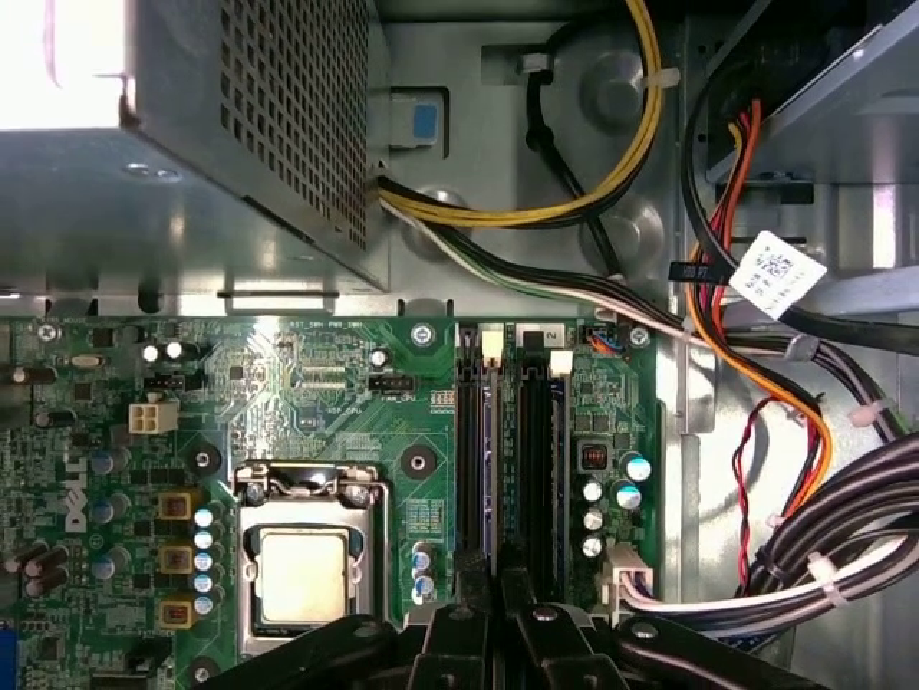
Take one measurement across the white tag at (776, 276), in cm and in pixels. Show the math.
Real span ≈ 1.3 cm
Opposite edges: (744, 255), (803, 295)
Apparent span = sqrt((803 - 744)^2 + (295 - 255)^2) = 71 px
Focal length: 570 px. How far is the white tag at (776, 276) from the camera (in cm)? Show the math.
Distance = focal length * real span / apparent span = 570 * 1.3 / 71 = 10.4 cm
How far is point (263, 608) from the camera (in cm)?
18.9
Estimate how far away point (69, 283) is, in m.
0.181
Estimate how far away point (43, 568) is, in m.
0.190
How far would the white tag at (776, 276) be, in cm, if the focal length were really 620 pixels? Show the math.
Distance = focal length * real span / apparent span = 620 * 1.3 / 71 = 11.4 cm
